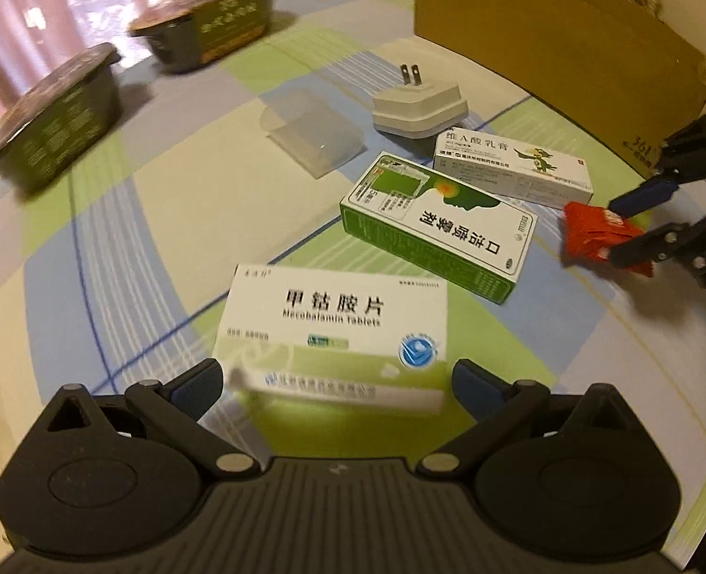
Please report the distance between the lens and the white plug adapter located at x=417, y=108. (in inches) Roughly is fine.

9 in

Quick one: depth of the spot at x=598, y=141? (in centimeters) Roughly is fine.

27 cm

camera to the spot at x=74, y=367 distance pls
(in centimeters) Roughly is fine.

19 cm

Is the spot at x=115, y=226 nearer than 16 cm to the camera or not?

no

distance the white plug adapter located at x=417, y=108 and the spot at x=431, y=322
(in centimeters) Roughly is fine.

15 cm

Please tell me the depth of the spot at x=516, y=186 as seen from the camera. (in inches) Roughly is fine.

9 in

